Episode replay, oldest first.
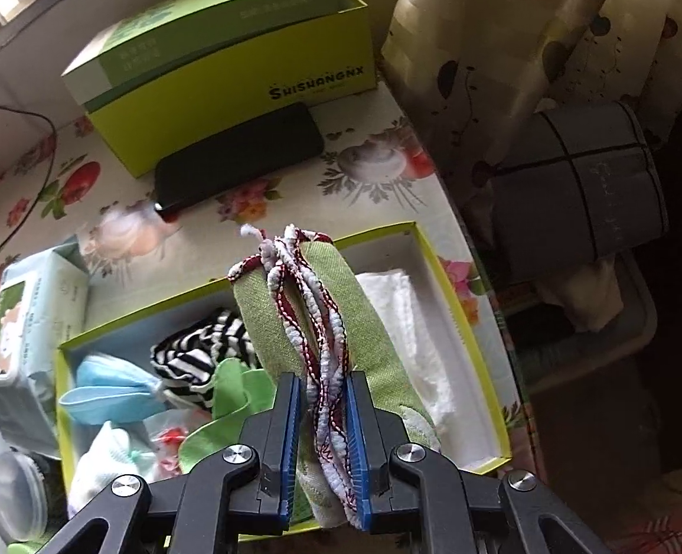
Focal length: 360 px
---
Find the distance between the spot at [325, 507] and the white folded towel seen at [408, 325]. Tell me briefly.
approx 11.5 cm

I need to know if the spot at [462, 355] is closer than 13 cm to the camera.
no

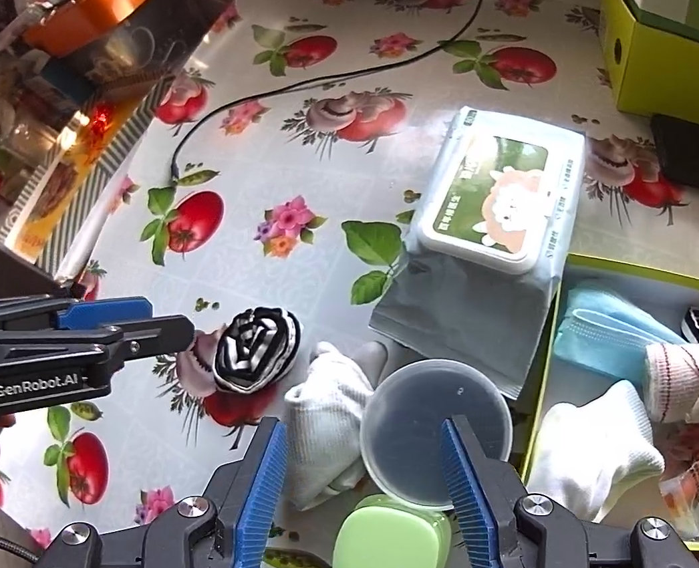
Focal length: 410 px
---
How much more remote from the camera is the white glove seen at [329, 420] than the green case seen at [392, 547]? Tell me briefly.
Roughly 5.0 cm farther from the camera.

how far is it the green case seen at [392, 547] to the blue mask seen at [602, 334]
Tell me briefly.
Roughly 15.2 cm.

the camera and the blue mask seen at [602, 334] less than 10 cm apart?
no

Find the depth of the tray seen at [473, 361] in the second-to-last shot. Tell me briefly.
Depth: 18.7 cm.

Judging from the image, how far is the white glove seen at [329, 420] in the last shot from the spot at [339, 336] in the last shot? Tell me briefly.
roughly 7.7 cm

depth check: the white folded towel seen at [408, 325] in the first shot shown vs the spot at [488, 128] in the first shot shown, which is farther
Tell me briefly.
The spot at [488, 128] in the first shot shown is further away.

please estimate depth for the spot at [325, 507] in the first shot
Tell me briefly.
I'd say 10.7 cm.

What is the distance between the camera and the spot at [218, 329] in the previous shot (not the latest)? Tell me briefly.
The depth is 21.5 cm.

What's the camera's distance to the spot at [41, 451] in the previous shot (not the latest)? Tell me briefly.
I'd say 18.5 cm.

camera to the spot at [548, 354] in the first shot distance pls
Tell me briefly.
Estimated at 49.6 cm.

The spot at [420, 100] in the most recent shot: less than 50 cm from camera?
yes

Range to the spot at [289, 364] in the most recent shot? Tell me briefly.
That's 26.9 cm.

